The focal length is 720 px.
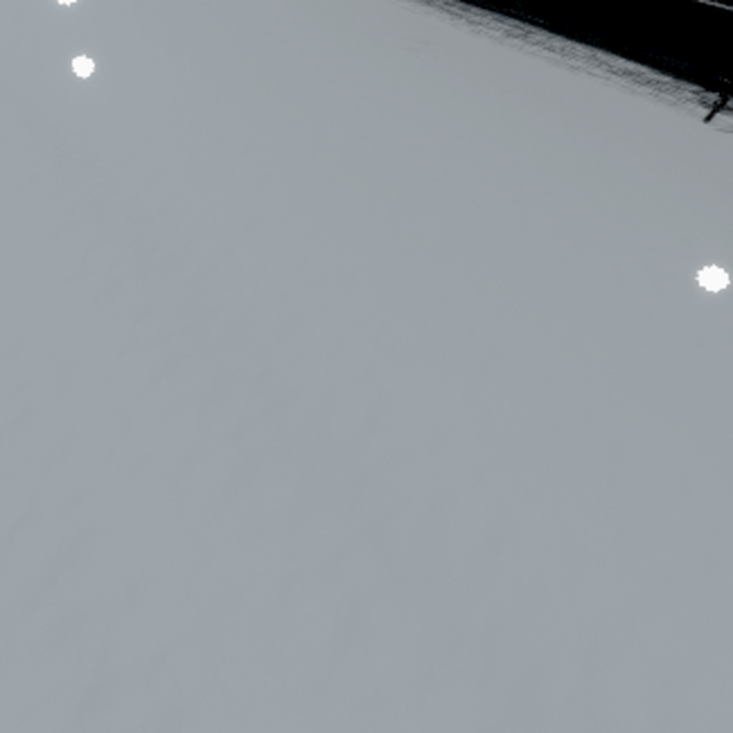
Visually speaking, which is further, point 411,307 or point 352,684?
point 411,307

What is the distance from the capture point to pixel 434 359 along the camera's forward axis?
10.9 feet

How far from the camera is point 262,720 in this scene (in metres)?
2.08

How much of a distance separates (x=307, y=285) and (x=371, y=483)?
123 cm

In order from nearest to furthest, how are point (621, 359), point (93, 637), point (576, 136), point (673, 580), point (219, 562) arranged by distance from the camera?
point (93, 637) → point (219, 562) → point (673, 580) → point (621, 359) → point (576, 136)

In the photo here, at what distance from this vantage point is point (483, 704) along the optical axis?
223 centimetres

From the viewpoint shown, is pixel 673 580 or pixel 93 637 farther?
pixel 673 580

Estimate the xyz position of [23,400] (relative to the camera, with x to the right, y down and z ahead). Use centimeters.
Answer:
(-137, 13, 277)

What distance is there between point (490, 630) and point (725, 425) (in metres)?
1.48

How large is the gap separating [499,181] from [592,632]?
3034 mm

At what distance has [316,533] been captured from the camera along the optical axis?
2.55 m

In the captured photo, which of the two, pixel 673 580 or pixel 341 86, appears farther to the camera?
pixel 341 86

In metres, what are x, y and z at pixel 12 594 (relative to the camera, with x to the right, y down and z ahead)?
(-1.09, 0.69, 2.21)

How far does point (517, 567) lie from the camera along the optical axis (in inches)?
101

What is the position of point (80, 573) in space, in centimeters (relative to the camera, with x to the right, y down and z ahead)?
(-91, 64, 229)

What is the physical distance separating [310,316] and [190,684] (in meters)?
1.71

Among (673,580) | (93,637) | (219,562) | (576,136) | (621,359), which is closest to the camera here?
(93,637)

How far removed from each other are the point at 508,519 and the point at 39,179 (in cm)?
325

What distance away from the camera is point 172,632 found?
7.26 feet

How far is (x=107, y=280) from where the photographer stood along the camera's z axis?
3394 mm

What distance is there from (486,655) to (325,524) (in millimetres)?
615

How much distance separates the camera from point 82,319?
3.17 metres

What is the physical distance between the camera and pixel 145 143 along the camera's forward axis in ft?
15.0
